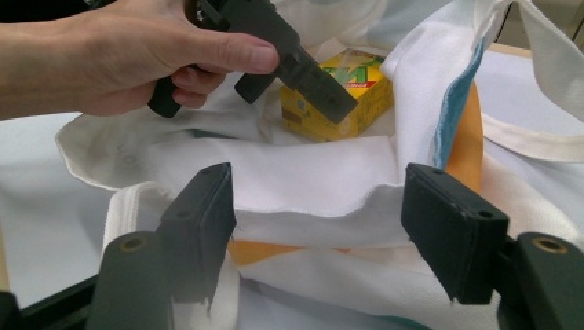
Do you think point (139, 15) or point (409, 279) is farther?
point (139, 15)

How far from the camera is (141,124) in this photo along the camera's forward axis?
0.793ft

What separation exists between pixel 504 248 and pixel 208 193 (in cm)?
7.4

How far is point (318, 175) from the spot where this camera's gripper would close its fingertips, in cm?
9.5

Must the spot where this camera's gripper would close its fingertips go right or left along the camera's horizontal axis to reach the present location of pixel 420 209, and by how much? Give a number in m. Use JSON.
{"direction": "right", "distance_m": 0.029}

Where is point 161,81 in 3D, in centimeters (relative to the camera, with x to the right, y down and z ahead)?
(-9.2, -6.0, 21.2)

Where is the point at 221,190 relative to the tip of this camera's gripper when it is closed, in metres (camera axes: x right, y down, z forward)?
(-0.029, -0.001, -0.026)

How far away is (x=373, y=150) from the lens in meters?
0.213

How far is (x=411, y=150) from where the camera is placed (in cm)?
17.0

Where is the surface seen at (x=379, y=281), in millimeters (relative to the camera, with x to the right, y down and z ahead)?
(45, 59, 151)

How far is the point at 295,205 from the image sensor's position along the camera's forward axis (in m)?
0.191

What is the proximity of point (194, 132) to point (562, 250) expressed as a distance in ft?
0.750

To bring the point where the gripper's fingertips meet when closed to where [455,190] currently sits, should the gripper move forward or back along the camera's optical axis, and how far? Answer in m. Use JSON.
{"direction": "back", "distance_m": 0.032}

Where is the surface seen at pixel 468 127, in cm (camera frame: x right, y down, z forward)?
(10.9, -2.4, 18.1)

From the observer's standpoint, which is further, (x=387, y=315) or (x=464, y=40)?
(x=464, y=40)

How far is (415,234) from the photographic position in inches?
3.59

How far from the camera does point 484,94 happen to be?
30.6 centimetres

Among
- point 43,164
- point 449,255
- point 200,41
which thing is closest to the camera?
point 449,255

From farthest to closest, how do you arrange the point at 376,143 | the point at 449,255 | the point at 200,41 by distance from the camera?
the point at 376,143, the point at 200,41, the point at 449,255

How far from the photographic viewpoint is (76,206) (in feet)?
0.810

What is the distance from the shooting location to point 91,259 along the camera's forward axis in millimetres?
207

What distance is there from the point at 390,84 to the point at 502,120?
0.367ft

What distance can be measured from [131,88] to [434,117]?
0.635ft

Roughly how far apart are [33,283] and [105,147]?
0.333ft

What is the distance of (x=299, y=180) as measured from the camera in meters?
0.204

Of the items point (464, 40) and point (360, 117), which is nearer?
point (464, 40)

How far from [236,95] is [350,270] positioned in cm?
16.5
